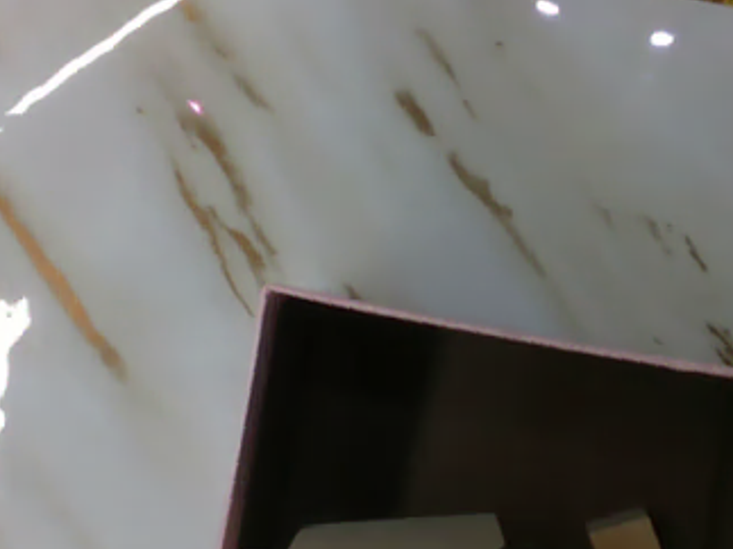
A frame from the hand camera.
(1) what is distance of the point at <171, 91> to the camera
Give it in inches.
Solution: 14.4 inches
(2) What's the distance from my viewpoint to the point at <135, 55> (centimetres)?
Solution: 36.8 centimetres
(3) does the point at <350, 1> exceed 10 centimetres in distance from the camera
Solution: yes
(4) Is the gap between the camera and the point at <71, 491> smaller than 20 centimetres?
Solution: no
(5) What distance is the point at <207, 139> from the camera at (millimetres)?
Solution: 363 millimetres
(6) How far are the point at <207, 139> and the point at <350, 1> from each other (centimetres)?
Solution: 7.0 centimetres
